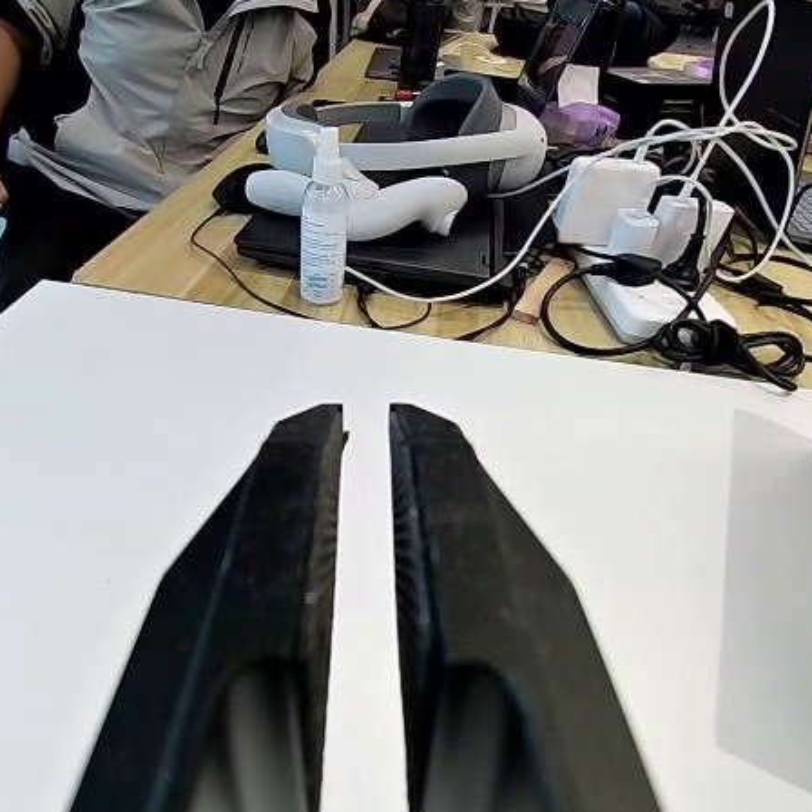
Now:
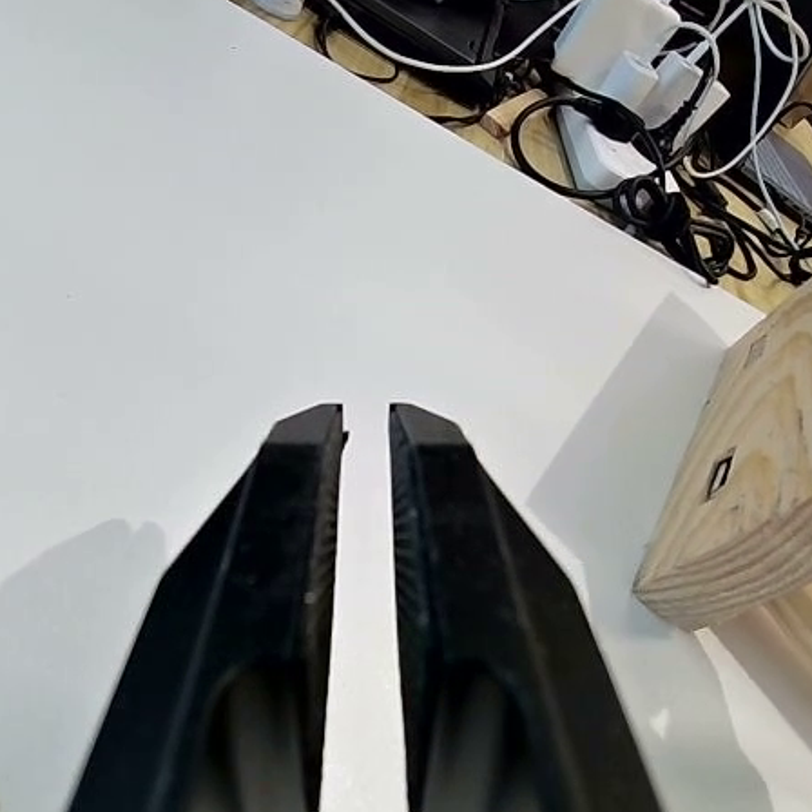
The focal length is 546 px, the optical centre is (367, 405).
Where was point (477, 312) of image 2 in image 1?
[556, 519]
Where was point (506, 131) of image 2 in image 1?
[536, 316]
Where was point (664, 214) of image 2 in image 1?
[713, 343]
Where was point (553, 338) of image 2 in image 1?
[637, 517]
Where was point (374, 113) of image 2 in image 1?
[419, 359]
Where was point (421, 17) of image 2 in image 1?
[434, 257]
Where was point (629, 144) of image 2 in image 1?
[656, 282]
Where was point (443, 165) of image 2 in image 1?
[488, 380]
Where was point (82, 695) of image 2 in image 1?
out of view
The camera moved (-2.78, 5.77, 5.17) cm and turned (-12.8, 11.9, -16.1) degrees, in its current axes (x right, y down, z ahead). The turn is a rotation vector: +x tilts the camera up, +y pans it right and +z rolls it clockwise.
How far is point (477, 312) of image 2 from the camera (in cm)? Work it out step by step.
Match in image 1: (556, 519)
Lens distortion: small
Corrected for the turn = (556, 519) rotated by (12.8, -11.9, 16.1) degrees = (414, 423)
Shift in y = 423 − 312 = 111 px
Pixels from centre = 423 − 405 = 18 px
Depth = (focal length × move down − pixels from centre × move ahead) / shift = (546 × 5.77 − 18 × 5.17) / 111 = (3150.42 − 93.06) / 111 = 3057.36 / 111 = 27.5 cm
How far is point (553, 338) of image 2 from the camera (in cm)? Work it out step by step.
Match in image 1: (637, 517)
Lens distortion: small
Corrected for the turn = (637, 517) rotated by (12.8, -11.9, 16.1) degrees = (482, 439)
Shift in y = 439 − 338 = 101 px
Pixels from centre = 439 − 405 = 34 px
Depth = (focal length × move down − pixels from centre × move ahead) / shift = (546 × 5.77 − 34 × 5.17) / 101 = (3150.42 − 175.78) / 101 = 2974.64 / 101 = 29.5 cm
